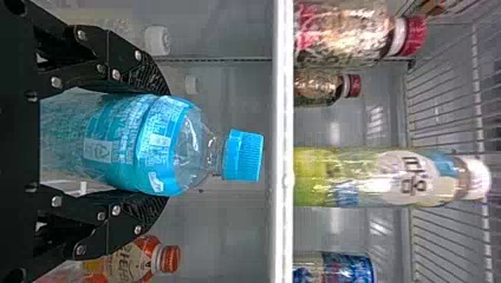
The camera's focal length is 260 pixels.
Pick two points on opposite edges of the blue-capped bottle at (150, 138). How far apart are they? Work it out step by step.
Actual span ≈ 5.6 cm
Opposite edges: (146, 193), (154, 95)
Span in pixels = sqrt((154 - 146)^2 + (193 - 95)^2) = 98 px
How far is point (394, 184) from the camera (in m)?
0.216
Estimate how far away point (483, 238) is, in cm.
34.3
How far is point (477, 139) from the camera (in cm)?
34.3
